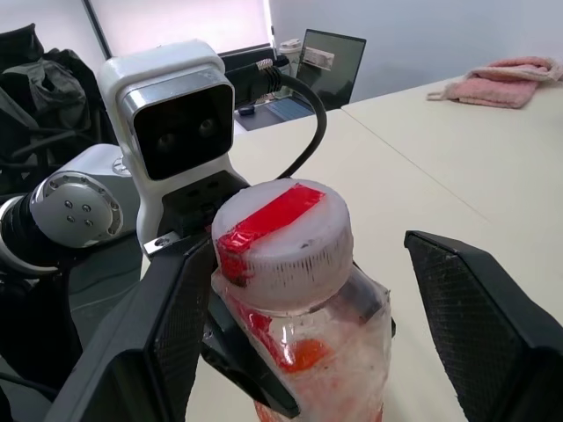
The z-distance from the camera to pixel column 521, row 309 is 6.3 centimetres.
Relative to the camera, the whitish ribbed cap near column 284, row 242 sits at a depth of 8.2 centimetres.
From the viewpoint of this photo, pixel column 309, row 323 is 9.3 centimetres away.
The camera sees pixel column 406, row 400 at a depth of 22.8 centimetres.
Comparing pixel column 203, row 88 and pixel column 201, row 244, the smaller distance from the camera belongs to pixel column 201, row 244.
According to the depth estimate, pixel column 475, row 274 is 7.2 centimetres from the camera.
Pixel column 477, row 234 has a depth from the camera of 35.4 centimetres.
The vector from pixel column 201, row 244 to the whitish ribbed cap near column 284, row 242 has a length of 2.3 centimetres.
